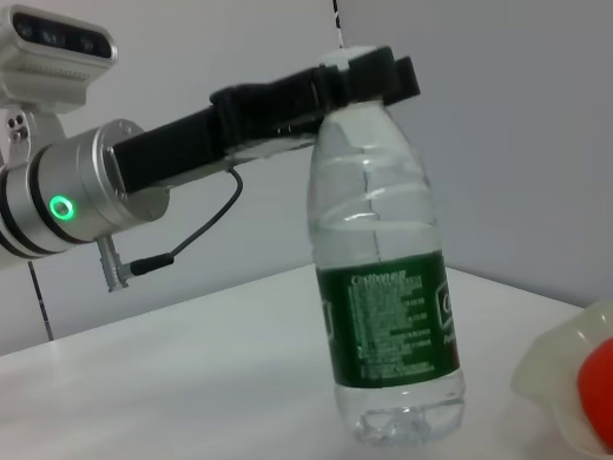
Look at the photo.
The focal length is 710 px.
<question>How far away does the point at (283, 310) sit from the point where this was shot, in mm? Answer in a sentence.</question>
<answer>Looking through the camera, the point at (283, 310) is about 723 mm away.</answer>
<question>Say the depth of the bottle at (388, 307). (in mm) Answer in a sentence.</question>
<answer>In camera coordinates, the bottle at (388, 307) has a depth of 278 mm.</answer>
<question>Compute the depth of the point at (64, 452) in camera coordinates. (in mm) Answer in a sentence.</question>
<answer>The range from the camera to the point at (64, 452) is 508 mm.</answer>
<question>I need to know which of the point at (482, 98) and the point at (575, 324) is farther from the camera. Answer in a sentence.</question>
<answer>Given the point at (482, 98) and the point at (575, 324), the farther one from the lens is the point at (482, 98).</answer>
